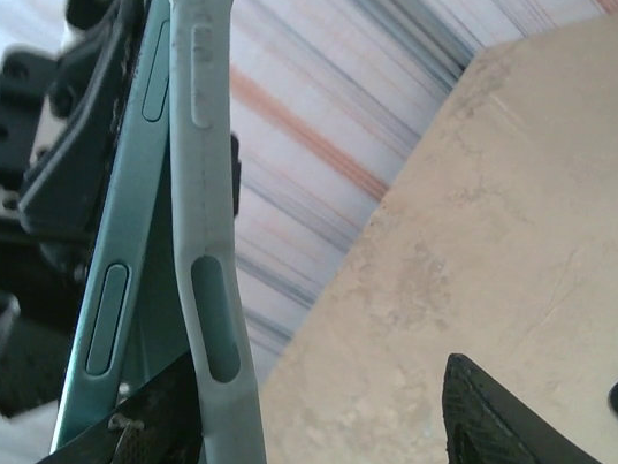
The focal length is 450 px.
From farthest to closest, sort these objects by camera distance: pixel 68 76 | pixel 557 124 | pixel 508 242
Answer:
pixel 557 124
pixel 508 242
pixel 68 76

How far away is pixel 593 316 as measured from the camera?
0.33m

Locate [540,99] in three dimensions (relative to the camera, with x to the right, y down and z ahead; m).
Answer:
(0.273, -0.156, 0.521)

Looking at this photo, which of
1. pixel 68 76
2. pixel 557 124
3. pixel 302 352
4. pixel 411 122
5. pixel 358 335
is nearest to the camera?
pixel 68 76

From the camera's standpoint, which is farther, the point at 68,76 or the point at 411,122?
the point at 411,122

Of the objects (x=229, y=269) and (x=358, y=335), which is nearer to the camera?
(x=229, y=269)

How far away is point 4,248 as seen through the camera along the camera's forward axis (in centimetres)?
22.9

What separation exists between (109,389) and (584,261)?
38.2cm

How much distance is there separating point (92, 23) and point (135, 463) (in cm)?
18.1

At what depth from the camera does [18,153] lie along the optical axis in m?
0.16

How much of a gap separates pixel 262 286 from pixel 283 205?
0.14m

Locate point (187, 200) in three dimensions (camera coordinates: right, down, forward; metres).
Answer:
(-0.020, -0.005, 0.074)

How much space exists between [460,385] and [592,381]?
289 millimetres

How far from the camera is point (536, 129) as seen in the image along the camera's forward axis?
499mm

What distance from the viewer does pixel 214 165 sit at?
0.08m

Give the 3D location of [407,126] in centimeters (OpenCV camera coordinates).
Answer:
(17.0, -18.2, 77.0)

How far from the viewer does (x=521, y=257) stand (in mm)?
419

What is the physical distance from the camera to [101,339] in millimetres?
82

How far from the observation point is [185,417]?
0.08m

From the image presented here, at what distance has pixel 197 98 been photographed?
2.97 inches

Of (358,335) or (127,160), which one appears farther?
(358,335)

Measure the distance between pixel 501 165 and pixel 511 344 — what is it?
228 millimetres

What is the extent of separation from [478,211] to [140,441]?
0.49 m
